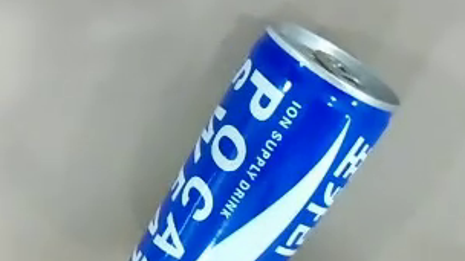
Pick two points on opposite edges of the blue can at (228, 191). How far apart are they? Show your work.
Physical size ≈ 4.9 cm
Endpoints: (185, 162), (303, 240)
Apparent size = √((303 − 185)² + (240 − 162)²) = 141 px
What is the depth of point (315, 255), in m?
0.232
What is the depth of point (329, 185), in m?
0.172
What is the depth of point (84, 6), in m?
0.220
